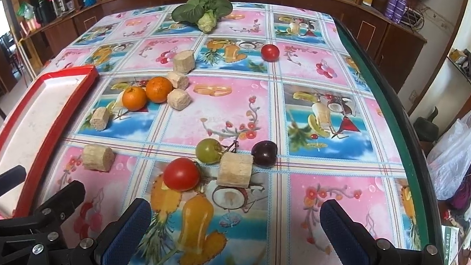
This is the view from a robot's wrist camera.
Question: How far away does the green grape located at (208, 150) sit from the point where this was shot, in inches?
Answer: 7.4 in

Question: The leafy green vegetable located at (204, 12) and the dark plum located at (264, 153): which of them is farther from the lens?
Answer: the leafy green vegetable

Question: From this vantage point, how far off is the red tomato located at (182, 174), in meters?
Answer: 0.171 m

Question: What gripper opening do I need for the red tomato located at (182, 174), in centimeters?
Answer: 3.5 cm

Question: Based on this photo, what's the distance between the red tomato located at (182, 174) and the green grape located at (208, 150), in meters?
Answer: 0.034 m

